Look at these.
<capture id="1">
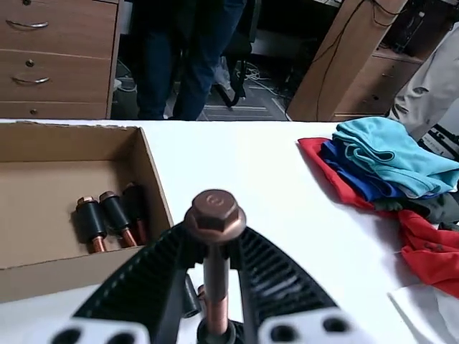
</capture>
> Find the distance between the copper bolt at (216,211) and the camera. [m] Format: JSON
{"estimate_m": 0.12}
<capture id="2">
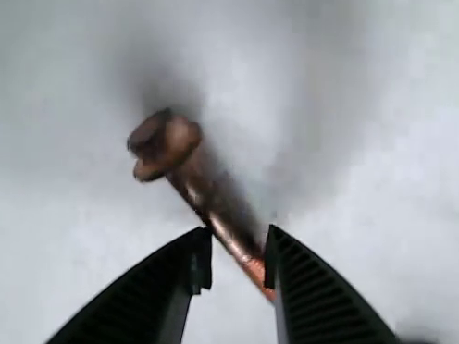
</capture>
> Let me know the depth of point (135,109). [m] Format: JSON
{"estimate_m": 0.12}
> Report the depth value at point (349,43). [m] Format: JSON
{"estimate_m": 0.09}
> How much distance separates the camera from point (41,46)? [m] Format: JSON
{"estimate_m": 0.11}
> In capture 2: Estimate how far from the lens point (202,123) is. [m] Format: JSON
{"estimate_m": 0.11}
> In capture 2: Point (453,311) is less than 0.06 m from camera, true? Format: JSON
{"estimate": false}
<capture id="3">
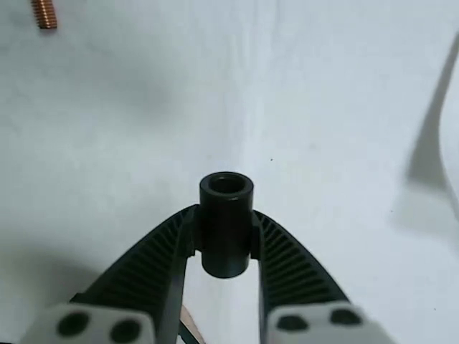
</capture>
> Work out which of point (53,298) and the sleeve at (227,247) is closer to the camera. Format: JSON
{"estimate": "sleeve at (227,247)"}
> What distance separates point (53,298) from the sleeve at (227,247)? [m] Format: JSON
{"estimate_m": 0.18}
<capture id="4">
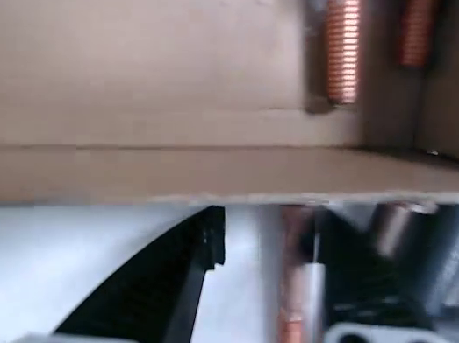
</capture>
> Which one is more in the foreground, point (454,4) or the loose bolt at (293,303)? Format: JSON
{"estimate": "point (454,4)"}
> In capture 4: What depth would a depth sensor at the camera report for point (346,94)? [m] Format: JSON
{"estimate_m": 0.10}
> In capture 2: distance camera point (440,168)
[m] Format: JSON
{"estimate_m": 0.11}
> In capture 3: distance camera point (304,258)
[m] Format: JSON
{"estimate_m": 0.10}
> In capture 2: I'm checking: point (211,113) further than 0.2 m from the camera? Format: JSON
{"estimate": false}
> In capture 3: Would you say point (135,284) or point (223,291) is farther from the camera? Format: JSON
{"estimate": "point (223,291)"}
